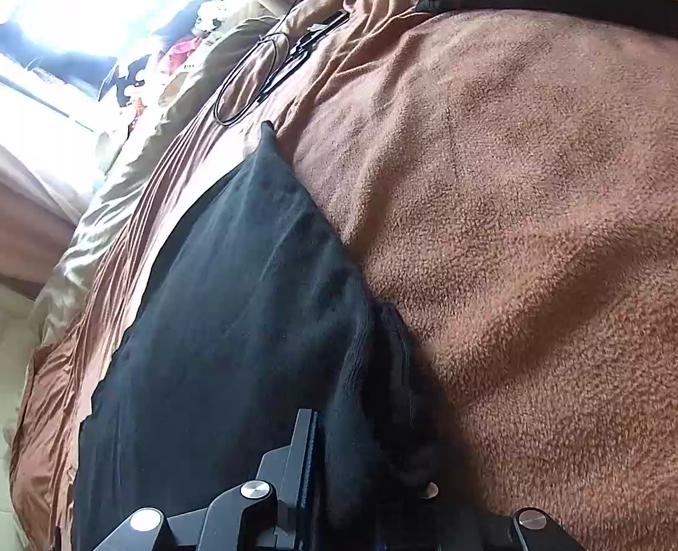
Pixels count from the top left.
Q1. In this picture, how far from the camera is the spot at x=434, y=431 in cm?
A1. 10.5

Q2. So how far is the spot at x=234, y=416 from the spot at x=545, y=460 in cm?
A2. 13.0

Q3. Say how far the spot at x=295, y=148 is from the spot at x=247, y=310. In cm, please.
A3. 16.1

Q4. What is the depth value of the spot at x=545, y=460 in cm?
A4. 8.0

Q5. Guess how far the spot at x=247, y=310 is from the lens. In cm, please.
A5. 18.9

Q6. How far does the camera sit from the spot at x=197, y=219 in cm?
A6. 33.9

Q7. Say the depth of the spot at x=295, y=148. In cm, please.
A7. 29.4

